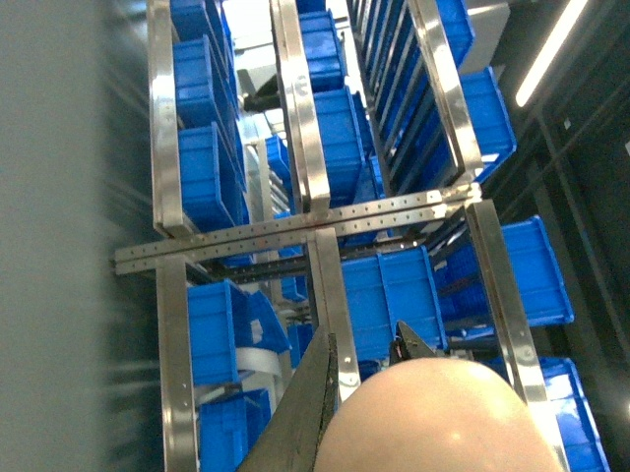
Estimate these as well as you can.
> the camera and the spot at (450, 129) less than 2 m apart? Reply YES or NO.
YES
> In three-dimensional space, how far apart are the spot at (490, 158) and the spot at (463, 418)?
1.53 m
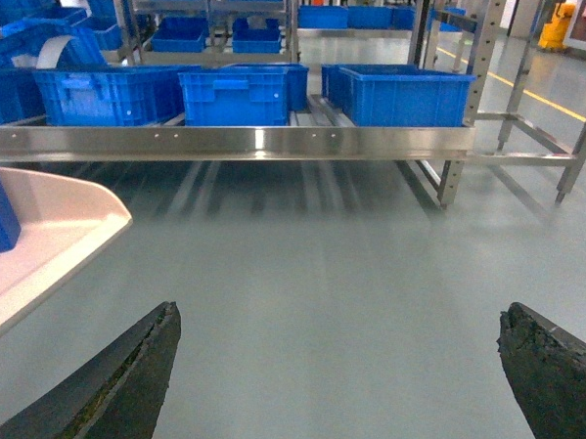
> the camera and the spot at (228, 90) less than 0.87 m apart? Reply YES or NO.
NO
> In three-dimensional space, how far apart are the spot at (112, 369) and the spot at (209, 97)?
1.20 m
